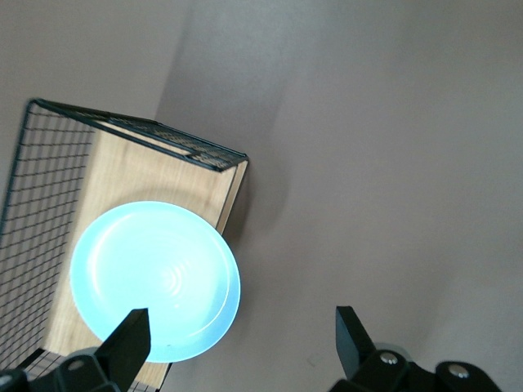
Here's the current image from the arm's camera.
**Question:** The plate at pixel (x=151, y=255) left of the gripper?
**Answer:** yes

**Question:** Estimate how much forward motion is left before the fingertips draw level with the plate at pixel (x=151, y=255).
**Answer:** 0.185 meters

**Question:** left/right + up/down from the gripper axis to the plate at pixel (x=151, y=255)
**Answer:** 0.111 meters left; 0.026 meters down

